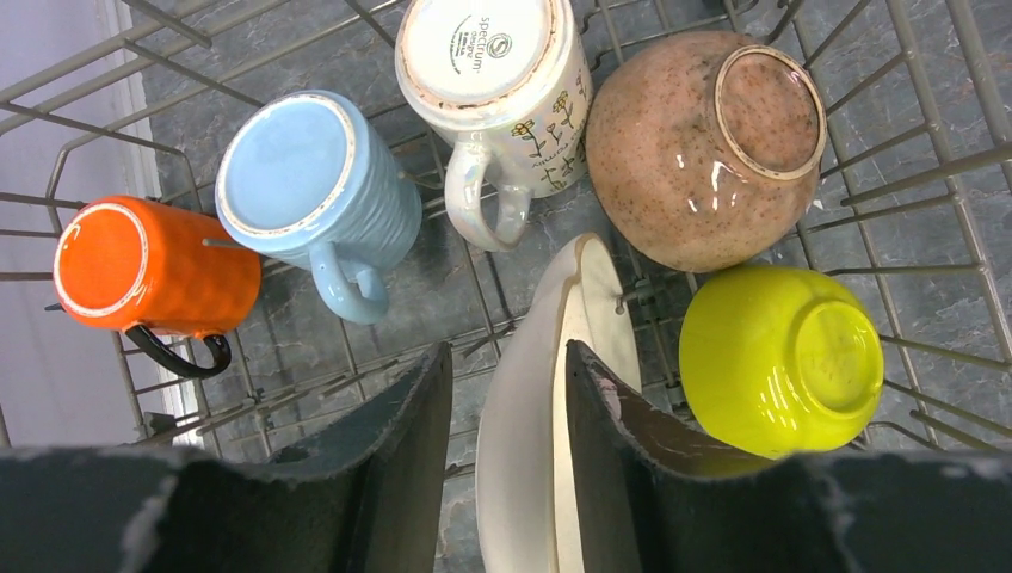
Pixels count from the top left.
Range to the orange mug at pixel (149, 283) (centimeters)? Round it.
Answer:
~30 cm
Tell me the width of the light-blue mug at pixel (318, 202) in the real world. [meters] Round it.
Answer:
~0.12 m
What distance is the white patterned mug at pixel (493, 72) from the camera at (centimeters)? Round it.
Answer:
~23 cm
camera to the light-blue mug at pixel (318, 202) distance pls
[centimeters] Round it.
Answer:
~28 cm
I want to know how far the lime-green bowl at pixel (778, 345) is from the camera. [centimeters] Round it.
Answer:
~25 cm
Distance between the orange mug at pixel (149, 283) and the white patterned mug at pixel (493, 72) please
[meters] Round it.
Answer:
~0.24 m
